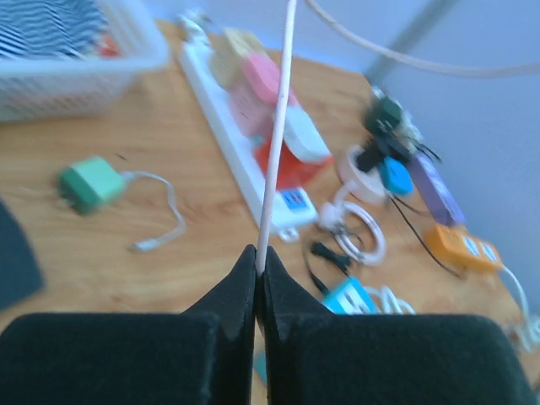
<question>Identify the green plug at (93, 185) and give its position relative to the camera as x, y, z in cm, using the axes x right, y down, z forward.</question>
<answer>[-15.0, -1.9, 32.2]</answer>
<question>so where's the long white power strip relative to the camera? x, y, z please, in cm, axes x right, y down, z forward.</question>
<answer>[3.8, 0.5, 43.9]</answer>
